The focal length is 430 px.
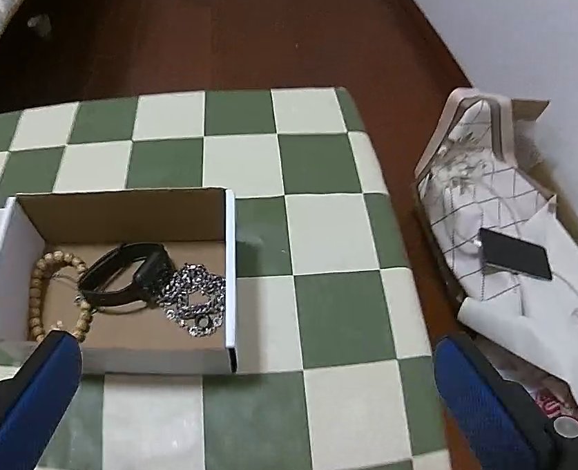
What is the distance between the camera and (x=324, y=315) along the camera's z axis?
1.099 ft

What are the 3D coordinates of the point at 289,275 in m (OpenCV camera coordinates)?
(0.000, 0.033, 0.350)

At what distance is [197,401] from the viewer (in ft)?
0.953

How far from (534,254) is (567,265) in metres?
0.076

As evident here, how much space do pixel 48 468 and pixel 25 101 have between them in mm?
1149

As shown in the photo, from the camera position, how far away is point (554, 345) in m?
0.522

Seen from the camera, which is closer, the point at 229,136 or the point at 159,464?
the point at 159,464

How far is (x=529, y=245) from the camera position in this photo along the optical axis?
26.80 inches

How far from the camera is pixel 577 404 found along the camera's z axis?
0.482 m

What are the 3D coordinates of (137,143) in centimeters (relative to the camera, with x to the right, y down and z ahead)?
(-15.6, -9.4, 41.2)

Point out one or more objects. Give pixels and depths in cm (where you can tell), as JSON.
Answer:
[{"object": "band", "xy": [122, 273]}, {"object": "beads", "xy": [42, 278], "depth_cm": 32.2}, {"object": "chain", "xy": [198, 301]}, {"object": "box", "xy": [157, 361], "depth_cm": 26.2}]

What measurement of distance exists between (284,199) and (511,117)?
1.895 ft

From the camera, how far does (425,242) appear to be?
0.911m

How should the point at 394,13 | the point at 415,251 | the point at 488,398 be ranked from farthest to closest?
the point at 394,13 → the point at 415,251 → the point at 488,398

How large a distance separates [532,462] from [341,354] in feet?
0.843

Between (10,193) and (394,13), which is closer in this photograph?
(10,193)

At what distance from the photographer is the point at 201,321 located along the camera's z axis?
32.2 centimetres

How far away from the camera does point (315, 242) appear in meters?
0.369
